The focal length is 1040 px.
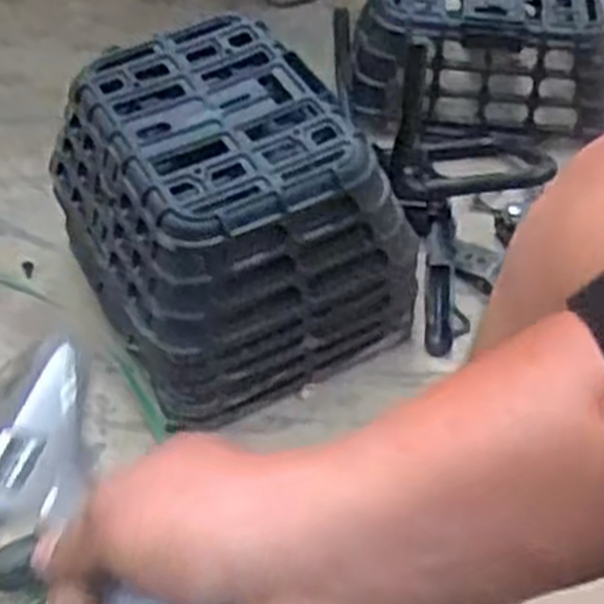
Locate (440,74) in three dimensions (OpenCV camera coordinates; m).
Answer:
(0.153, -0.251, 1.169)

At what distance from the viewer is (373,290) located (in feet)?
3.058

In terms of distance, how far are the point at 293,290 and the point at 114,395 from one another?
0.217 metres

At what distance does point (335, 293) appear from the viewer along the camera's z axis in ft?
2.979

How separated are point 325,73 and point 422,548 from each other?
119.5cm

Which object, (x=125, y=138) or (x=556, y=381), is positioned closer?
(x=556, y=381)

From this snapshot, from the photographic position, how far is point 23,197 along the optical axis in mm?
1149

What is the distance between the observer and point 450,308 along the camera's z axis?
1.029 metres

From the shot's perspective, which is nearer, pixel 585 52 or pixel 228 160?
pixel 228 160

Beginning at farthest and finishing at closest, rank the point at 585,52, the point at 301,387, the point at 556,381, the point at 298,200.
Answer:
the point at 585,52 > the point at 301,387 > the point at 298,200 > the point at 556,381

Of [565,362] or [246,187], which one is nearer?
[565,362]

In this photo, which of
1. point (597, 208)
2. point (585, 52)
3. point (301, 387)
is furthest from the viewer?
point (585, 52)

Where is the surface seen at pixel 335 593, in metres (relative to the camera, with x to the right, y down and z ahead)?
(0.010, 0.086, 0.304)

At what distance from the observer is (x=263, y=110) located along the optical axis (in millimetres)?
914

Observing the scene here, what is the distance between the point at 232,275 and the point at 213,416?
161mm

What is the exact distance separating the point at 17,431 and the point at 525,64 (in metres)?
0.862

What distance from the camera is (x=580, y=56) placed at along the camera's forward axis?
117.0 cm

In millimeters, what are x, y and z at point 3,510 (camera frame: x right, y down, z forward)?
(-129, 90, 443)

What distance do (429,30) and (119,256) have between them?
46.6 cm

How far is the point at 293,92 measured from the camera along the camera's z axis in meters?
0.923

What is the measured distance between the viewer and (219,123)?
0.904 metres

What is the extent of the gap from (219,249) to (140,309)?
0.326 ft

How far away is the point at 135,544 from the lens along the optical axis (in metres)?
0.317
